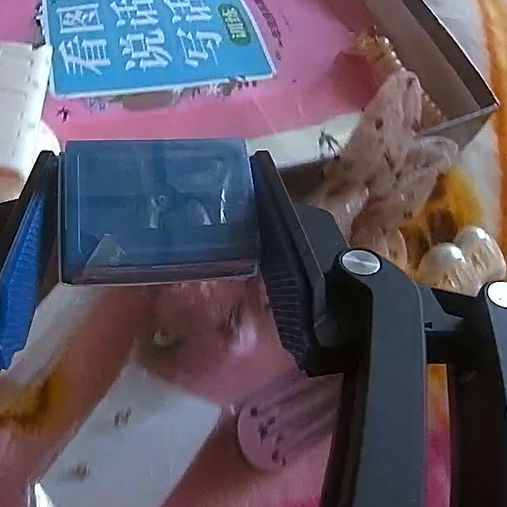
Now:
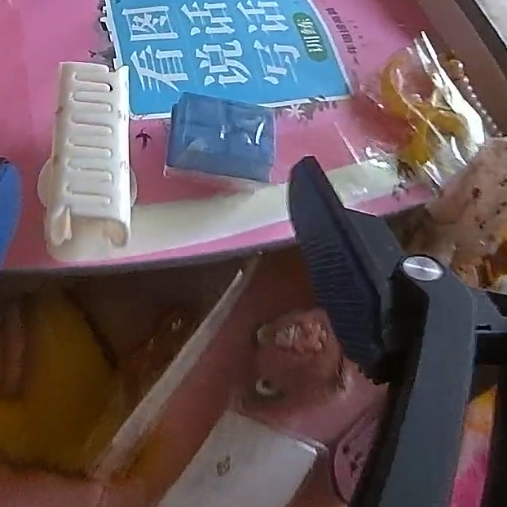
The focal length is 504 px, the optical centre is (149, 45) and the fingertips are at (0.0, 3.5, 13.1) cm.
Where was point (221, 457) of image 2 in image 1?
[121, 408]
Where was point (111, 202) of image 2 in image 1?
[14, 153]
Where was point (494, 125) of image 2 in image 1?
[425, 95]
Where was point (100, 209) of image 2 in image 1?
[4, 158]
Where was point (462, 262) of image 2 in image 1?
[381, 220]
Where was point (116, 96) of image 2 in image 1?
[35, 69]
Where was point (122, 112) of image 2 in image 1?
[39, 84]
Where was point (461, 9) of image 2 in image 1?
out of view
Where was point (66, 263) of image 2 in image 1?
out of view
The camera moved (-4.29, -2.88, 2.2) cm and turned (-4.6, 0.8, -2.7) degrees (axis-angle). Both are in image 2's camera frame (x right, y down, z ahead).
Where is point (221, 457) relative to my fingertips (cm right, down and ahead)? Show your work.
In image 1: (121, 408)
Lens distortion: too large to triangulate
Estimated depth ≈ 12.9 cm
Right of the camera ≈ 2.5 cm
Down from the camera ≈ 14.2 cm
From the fingertips = (right, down, depth) − fingertips = (2.5, 14.2, 12.9) − (0.0, 3.5, 13.1) = (2.5, 10.7, -0.2) cm
Is that point where the fingertips would close? no
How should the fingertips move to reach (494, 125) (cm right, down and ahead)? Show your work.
In image 1: (425, 95)
Lens distortion: too large to triangulate
Estimated depth ≈ 22.7 cm
Right of the camera ≈ 19.0 cm
Down from the camera ≈ 4.4 cm
From the fingertips = (right, down, depth) − fingertips = (19.0, 4.4, 22.7) − (0.0, 3.5, 13.1) = (19.0, 0.9, 9.6) cm
Is that point where the fingertips would close? no
